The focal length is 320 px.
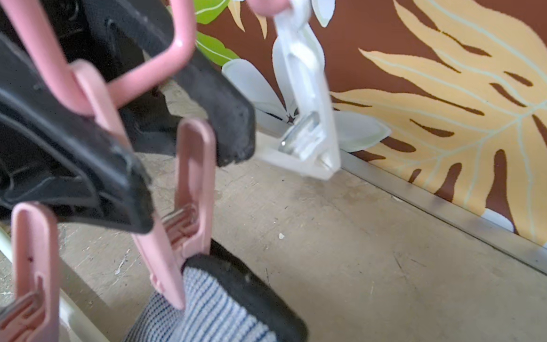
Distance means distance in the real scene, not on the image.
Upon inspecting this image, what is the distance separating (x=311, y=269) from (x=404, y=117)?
15.4cm

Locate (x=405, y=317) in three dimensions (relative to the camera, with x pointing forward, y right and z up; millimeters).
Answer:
(254, 95, -103)

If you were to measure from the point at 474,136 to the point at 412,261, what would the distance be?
0.105m

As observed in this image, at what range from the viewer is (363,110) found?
34.4 centimetres

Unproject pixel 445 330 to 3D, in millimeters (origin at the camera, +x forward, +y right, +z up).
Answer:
(250, 119, -108)

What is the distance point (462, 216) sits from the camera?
0.330m

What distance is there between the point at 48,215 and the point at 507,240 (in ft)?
1.166

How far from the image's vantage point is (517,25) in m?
0.241

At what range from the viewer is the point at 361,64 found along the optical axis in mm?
316

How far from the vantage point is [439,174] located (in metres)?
0.337

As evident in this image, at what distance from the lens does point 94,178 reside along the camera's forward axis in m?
0.062

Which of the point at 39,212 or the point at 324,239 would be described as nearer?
the point at 39,212

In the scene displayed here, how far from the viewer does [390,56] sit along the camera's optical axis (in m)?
0.297

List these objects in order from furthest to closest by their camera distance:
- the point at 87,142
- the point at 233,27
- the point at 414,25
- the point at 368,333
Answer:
the point at 233,27 → the point at 414,25 → the point at 368,333 → the point at 87,142

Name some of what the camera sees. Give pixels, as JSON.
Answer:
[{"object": "pink clip", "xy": [178, 211]}, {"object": "empty white clip", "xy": [300, 79]}]

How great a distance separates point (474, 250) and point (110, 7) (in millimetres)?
306

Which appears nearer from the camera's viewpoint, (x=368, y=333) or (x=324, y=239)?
(x=368, y=333)

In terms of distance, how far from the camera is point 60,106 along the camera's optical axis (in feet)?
0.199
